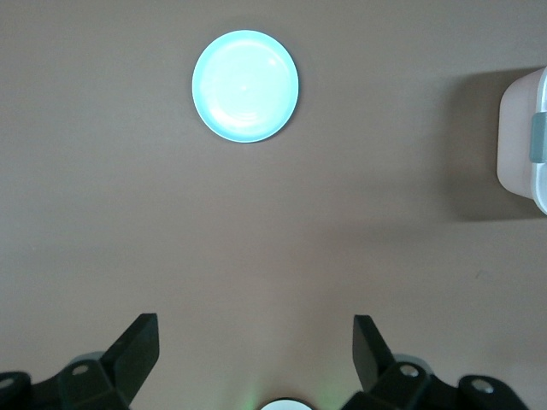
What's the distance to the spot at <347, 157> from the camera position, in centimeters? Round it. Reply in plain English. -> The camera is separated from the spot at <347, 157> by 60cm.
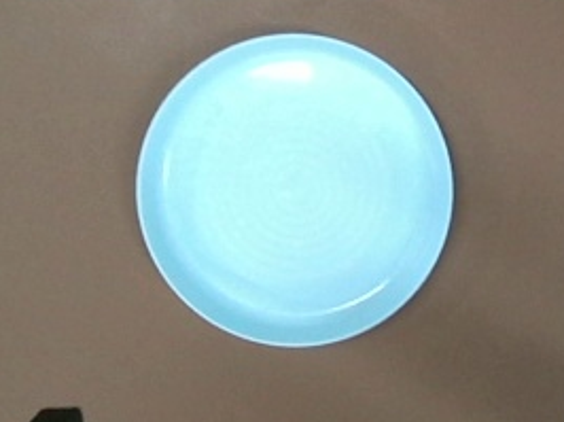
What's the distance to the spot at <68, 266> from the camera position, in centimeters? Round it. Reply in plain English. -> The camera is separated from the spot at <68, 266> by 52cm.
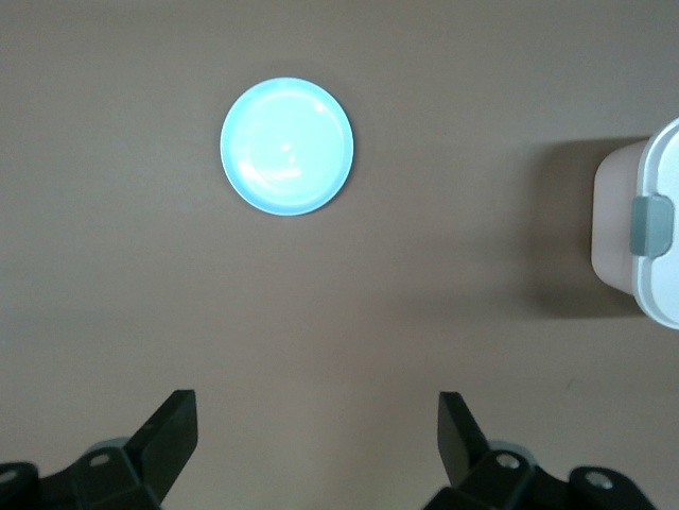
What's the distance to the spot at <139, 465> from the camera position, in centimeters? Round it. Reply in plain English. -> The camera is separated from the spot at <139, 465> by 11cm.
